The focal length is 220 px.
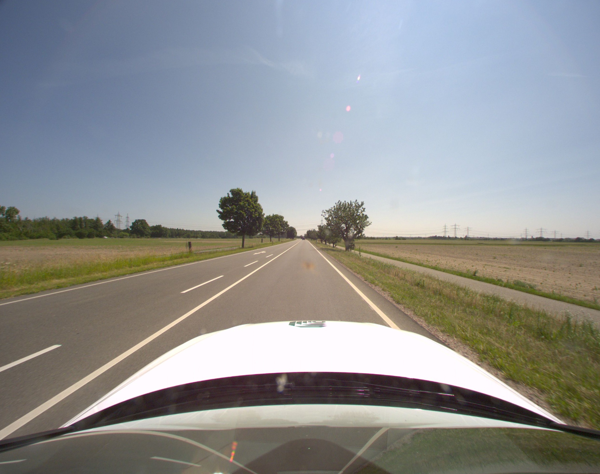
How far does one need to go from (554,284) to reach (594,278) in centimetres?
501

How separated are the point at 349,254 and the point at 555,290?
12800mm

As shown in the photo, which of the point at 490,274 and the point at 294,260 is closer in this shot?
the point at 294,260

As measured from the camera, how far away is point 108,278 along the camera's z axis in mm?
9109

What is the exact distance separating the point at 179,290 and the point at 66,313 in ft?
7.75

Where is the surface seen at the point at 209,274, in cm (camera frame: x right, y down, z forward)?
(-410, 164, 969)

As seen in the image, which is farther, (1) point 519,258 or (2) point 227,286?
(1) point 519,258

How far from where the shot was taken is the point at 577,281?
1393 cm

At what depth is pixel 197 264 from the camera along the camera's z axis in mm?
13763

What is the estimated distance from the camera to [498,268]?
20.1 m

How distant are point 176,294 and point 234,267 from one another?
5.53 m

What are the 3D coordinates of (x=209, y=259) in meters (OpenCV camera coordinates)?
(-7.01, 1.75, 16.69)

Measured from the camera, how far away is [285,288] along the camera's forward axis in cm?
671

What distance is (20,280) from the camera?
778 centimetres

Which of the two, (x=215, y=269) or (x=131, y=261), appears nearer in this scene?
(x=215, y=269)

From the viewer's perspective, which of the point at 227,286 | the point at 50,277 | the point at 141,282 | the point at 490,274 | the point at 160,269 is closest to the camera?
the point at 227,286

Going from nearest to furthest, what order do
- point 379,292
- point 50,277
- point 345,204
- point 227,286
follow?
1. point 379,292
2. point 227,286
3. point 50,277
4. point 345,204

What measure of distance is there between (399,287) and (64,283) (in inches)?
456

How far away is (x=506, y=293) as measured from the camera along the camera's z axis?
10826 mm

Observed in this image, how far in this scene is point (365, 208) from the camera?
93.6 feet

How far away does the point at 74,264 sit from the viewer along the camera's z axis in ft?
31.4

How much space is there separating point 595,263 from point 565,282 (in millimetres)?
16841

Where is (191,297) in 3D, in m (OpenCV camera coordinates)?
(-2.97, 1.59, 5.90)
